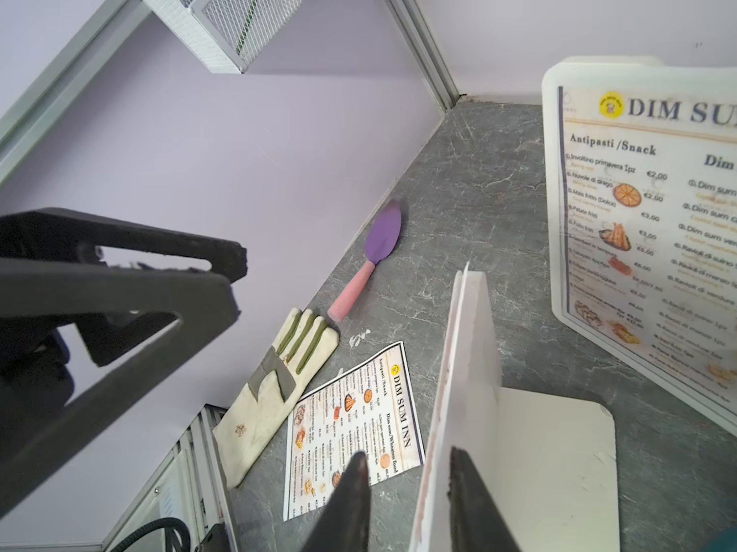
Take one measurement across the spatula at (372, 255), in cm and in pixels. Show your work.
Physical size ~ 20.7 cm
Edge pixels: (339, 320), (399, 204)
Size in the image = sqrt((399 - 339)**2 + (320 - 204)**2) = 131 px
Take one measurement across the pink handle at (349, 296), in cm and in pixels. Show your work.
Physical size ~ 10.4 cm
Edge pixels: (332, 319), (374, 263)
Size in the image = sqrt((374 - 332)**2 + (319 - 263)**2) = 70 px
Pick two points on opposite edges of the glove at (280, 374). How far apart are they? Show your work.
Physical size ~ 25.7 cm
Edge pixels: (220, 460), (321, 317)
Size in the image = sqrt((321 - 220)**2 + (460 - 317)**2) = 175 px
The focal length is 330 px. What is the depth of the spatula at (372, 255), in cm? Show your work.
Distance from the camera = focal length * physical size / size in the image = 330 * 20.7 / 131 = 52.1 cm
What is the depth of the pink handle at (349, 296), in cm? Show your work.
Distance from the camera = focal length * physical size / size in the image = 330 * 10.4 / 70 = 49.0 cm
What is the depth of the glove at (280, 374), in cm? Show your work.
Distance from the camera = focal length * physical size / size in the image = 330 * 25.7 / 175 = 48.5 cm
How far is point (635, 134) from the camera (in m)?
0.168
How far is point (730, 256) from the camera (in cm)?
16.4
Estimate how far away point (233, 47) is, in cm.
32.5
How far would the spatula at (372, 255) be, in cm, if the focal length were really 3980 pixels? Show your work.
Distance from the camera = focal length * physical size / size in the image = 3980 * 20.7 / 131 = 628.9 cm
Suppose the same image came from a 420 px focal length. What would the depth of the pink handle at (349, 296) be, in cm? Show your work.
Distance from the camera = focal length * physical size / size in the image = 420 * 10.4 / 70 = 62.4 cm
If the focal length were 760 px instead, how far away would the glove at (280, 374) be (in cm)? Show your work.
Distance from the camera = focal length * physical size / size in the image = 760 * 25.7 / 175 = 111.6 cm
